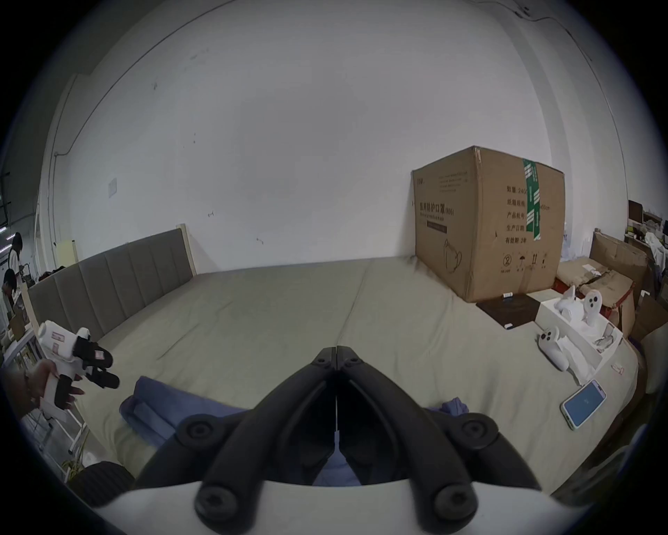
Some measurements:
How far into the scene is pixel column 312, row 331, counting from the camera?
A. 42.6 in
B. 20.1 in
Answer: B
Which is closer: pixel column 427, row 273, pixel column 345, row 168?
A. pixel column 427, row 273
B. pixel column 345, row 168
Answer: A
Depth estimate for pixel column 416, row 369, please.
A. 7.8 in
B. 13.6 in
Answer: B
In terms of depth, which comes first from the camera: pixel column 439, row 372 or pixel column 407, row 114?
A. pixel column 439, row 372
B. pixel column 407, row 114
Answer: A
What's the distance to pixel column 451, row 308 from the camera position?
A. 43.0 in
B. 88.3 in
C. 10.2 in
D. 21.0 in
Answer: D
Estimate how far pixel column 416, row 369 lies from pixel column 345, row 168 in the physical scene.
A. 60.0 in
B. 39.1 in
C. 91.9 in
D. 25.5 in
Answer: B
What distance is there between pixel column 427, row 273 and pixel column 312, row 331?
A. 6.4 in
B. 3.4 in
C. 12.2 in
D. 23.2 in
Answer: D
